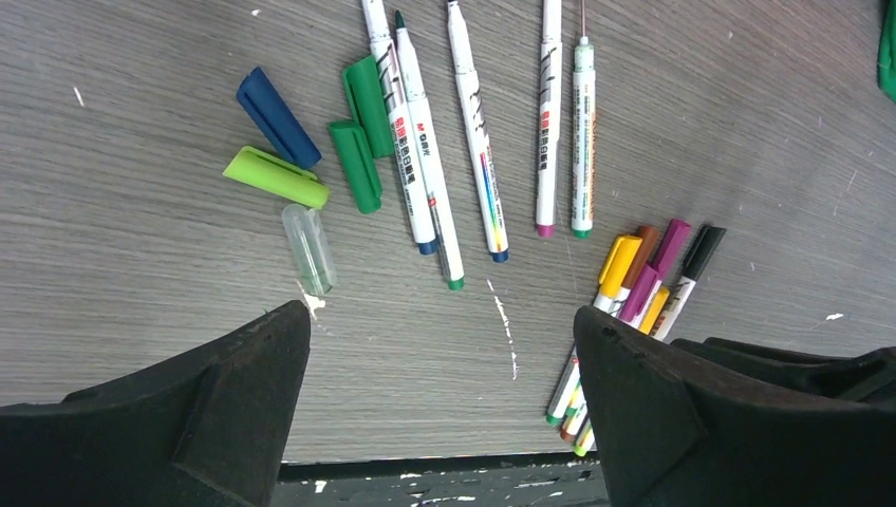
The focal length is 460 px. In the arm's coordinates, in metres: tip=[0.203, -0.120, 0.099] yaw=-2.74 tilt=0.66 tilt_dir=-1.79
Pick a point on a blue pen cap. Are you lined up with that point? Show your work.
Blue pen cap: pixel (259, 99)
Going straight down, the gripper lands at: (369, 237)
Offset right in the picture ≈ -0.043 m
Offset up in the picture ≈ 0.065 m
Picture right, in the arm's axes = (cos(yaw), sin(yaw)) = (cos(-2.74), sin(-2.74)) = (-0.920, -0.391)
Picture up, in the arm's axes = (-sin(yaw), cos(yaw)) = (0.391, -0.920)
Move = offset right * picture right + offset up * picture up = -0.043 * (-0.920, -0.391) + 0.065 * (0.391, -0.920) = (0.065, -0.043) m
Target = tip + move = (0.203, -0.120) + (0.065, -0.043) = (0.268, -0.163) m
Distance to move = sqrt(0.065^2 + (-0.043)^2) = 0.078 m
Lined up (within 0.02 m)? 0.078 >= 0.02, so no
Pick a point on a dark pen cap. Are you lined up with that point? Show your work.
Dark pen cap: pixel (710, 235)
Going straight down, the gripper lands at: (369, 237)
Offset right in the picture ≈ 0.236 m
Offset up in the picture ≈ -0.025 m
Picture right, in the arm's axes = (cos(yaw), sin(yaw)) = (cos(-2.74), sin(-2.74)) = (-0.920, -0.391)
Picture up, in the arm's axes = (-sin(yaw), cos(yaw)) = (0.391, -0.920)
Move = offset right * picture right + offset up * picture up = 0.236 * (-0.920, -0.391) + (-0.025) * (0.391, -0.920) = (-0.227, -0.069) m
Target = tip + move = (0.203, -0.120) + (-0.227, -0.069) = (-0.024, -0.189) m
Distance to move = sqrt((-0.227)^2 + (-0.069)^2) = 0.237 m
Lined up (within 0.02 m)? 0.237 >= 0.02, so no
